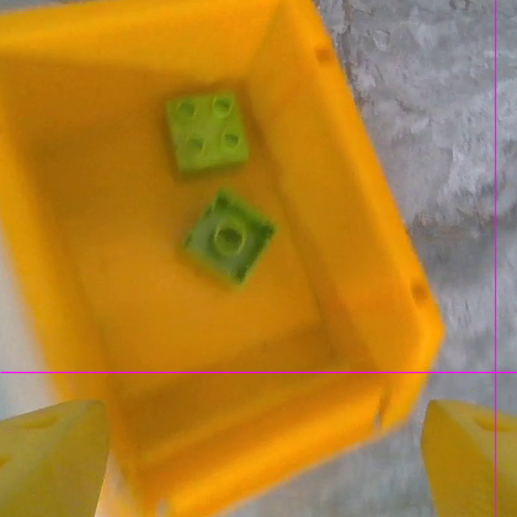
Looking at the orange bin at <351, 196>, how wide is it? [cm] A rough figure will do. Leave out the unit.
12
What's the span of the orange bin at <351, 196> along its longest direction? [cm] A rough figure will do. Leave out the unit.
18
